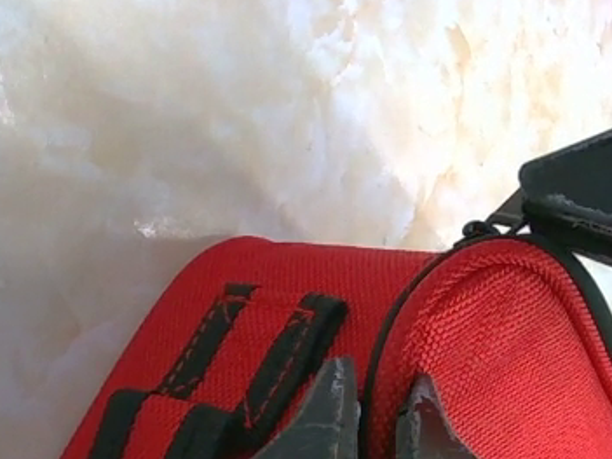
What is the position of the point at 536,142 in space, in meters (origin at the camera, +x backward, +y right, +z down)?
(-0.364, 0.113, -0.042)

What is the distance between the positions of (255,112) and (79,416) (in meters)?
0.101

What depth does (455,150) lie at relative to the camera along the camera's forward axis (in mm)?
313

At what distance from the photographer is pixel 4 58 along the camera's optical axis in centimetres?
18.0

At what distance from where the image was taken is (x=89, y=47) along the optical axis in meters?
0.195

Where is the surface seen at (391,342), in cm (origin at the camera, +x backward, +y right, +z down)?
(-13.4, 1.6, 2.0)

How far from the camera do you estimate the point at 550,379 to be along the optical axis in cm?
16.2

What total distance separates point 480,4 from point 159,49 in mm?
167

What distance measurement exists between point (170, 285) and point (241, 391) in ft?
0.184

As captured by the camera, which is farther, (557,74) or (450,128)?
(557,74)

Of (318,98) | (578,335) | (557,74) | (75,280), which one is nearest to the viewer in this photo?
(578,335)

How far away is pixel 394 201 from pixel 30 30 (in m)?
0.143

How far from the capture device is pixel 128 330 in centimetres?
20.3

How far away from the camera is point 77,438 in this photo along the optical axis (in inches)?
7.45

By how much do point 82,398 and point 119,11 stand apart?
0.324ft

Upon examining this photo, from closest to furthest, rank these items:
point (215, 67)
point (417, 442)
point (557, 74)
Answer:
point (417, 442), point (215, 67), point (557, 74)

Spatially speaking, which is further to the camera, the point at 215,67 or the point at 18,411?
the point at 215,67

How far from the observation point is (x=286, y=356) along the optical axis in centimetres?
16.2

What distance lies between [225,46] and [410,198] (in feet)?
0.328

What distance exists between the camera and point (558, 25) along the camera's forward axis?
375 millimetres

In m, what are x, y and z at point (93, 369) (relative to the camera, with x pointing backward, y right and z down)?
(-0.196, -0.054, 0.036)

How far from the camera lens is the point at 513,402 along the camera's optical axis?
0.502ft
